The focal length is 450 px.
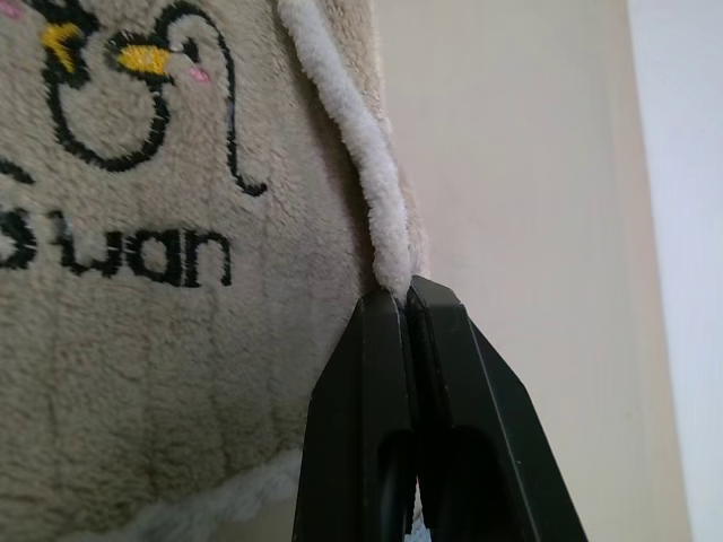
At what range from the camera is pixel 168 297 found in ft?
0.243

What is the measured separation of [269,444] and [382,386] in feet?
0.109

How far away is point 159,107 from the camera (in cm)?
7.6

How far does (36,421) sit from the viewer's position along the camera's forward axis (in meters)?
0.064

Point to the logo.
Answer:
[124,158]

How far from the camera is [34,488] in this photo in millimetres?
63

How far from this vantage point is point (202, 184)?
78mm

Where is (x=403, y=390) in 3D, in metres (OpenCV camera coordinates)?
(0.006, 0.017, 0.061)

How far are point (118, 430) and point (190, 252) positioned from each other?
3.0 cm

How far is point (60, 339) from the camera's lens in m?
0.067

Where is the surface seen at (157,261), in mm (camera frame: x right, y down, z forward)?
(-33, -1, 74)

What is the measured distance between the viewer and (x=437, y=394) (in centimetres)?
6.2

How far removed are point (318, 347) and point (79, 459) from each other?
1.70 inches

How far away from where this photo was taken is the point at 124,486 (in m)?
0.067

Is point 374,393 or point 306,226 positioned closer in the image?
point 374,393

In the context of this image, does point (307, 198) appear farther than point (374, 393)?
Yes
